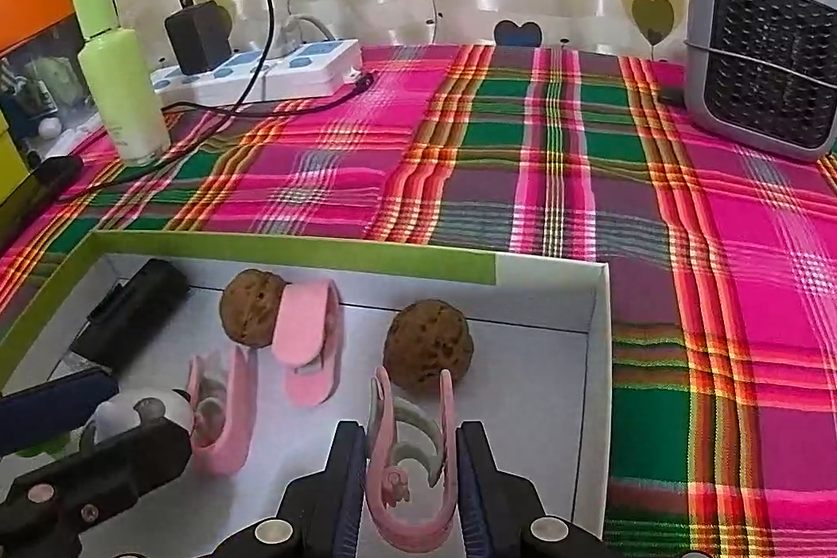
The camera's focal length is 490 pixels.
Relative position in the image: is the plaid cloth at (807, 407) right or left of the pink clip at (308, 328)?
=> right
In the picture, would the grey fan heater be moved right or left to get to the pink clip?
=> left
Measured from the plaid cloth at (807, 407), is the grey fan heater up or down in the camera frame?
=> up
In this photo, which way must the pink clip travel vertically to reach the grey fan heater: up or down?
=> up
